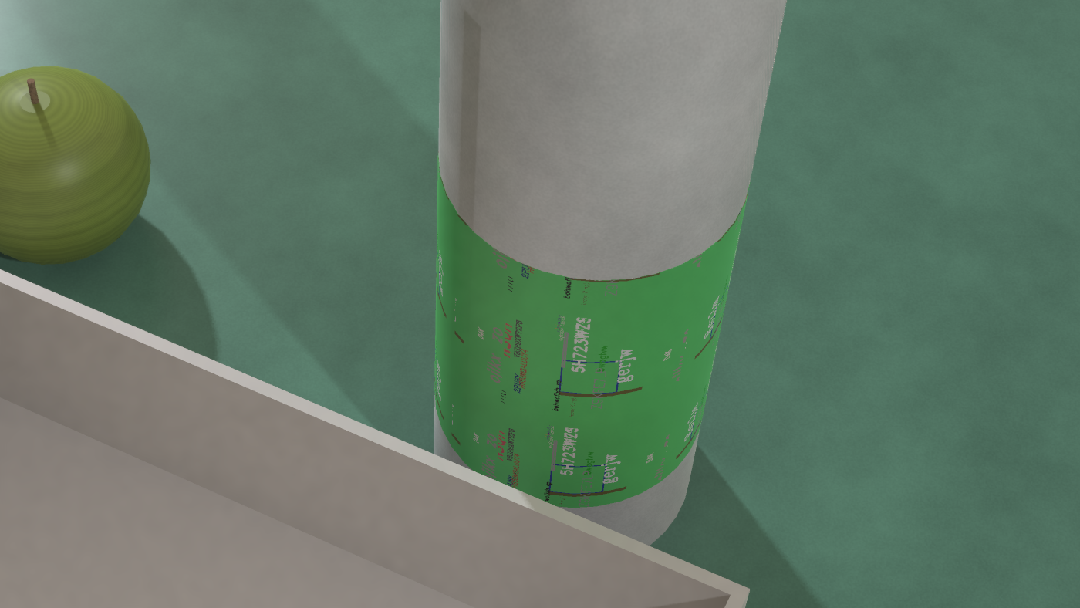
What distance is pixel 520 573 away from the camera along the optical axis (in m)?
0.616

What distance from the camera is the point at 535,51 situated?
476mm

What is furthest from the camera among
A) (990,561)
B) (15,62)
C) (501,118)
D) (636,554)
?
(15,62)

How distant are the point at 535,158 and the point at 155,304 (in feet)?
0.840

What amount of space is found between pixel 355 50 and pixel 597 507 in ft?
0.836

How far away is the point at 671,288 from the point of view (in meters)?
0.548

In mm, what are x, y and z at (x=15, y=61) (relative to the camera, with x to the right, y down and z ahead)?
(-206, -95, 787)

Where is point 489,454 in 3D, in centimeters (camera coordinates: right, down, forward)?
(-1.6, 4.7, 61.9)

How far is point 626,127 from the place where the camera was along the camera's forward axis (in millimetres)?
489

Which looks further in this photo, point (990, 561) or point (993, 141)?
point (993, 141)

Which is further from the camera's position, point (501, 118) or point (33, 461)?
point (33, 461)

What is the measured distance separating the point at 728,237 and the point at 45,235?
0.260 metres

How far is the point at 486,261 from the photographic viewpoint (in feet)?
1.798

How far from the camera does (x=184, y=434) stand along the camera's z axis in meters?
0.646

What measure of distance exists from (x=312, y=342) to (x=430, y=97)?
0.417ft

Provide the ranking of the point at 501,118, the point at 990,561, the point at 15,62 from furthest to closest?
the point at 15,62 > the point at 990,561 > the point at 501,118

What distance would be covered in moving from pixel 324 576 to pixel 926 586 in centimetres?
19.8

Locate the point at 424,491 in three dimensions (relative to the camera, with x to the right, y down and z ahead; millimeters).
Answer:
(-35, 57, 604)

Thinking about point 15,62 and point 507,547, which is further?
point 15,62

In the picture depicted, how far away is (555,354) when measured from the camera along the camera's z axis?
56.4cm

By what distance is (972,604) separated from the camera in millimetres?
659

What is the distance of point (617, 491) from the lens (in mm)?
624

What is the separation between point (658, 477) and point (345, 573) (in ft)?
0.353
